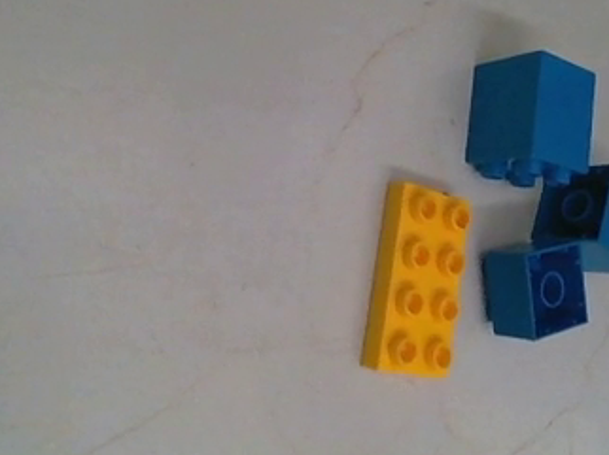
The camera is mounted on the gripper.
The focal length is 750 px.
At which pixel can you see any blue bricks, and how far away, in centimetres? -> [530, 116], 25.6cm
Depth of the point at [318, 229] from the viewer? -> 24.2cm
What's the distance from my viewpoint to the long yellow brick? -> 25.3cm
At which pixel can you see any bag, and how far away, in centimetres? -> not visible
